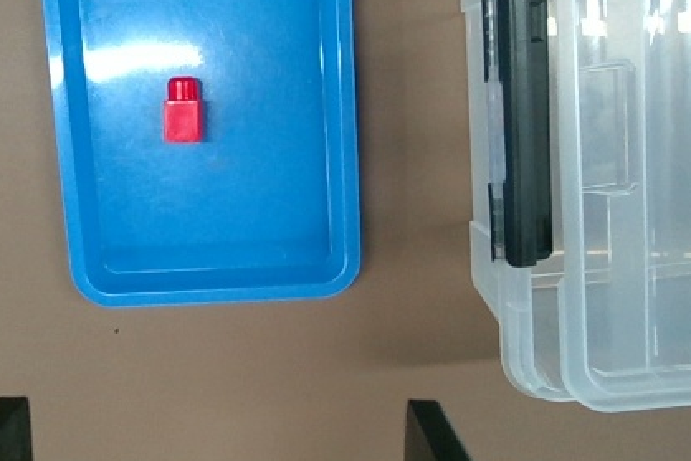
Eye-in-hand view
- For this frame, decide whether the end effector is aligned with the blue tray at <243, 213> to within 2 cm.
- Yes.
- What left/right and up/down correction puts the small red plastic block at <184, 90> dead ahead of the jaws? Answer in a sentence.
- Correction is 5.5 cm to the left and 11.9 cm up.
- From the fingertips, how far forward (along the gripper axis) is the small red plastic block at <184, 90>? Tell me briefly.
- Roughly 40.9 cm ahead of the tips.
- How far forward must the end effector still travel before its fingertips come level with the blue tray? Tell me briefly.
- About 43.8 cm, forward only.
